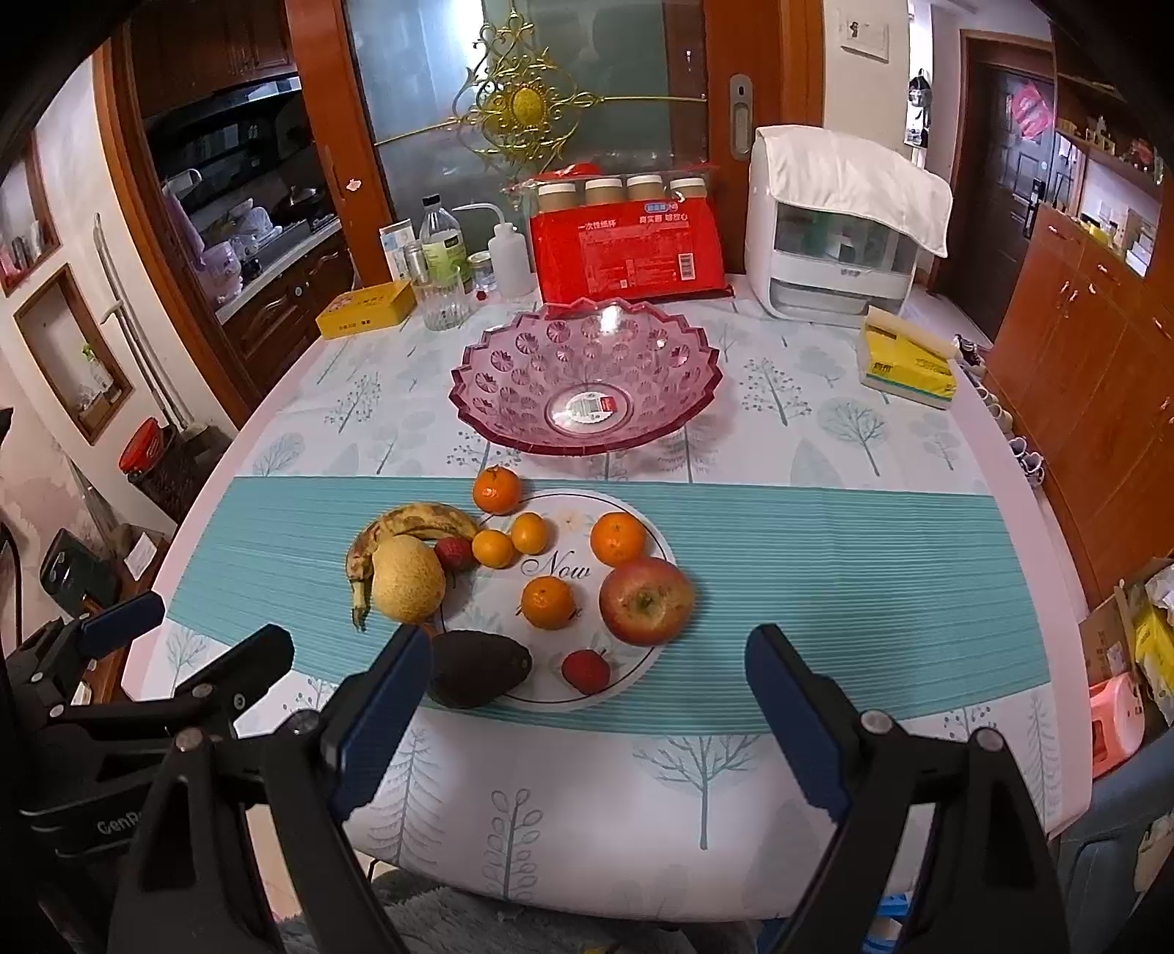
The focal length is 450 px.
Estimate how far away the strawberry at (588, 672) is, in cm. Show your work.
True size ~ 3.5 cm
Opposite edges: (569, 653), (604, 688)
Size in pixels = sqrt((604 - 569)**2 + (688 - 653)**2) = 49 px
Depth = focal length * true size / size in pixels = 450 * 3.5 / 49 = 32.1 cm
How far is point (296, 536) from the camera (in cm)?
42.3
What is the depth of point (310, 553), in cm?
40.8
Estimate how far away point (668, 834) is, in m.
0.239
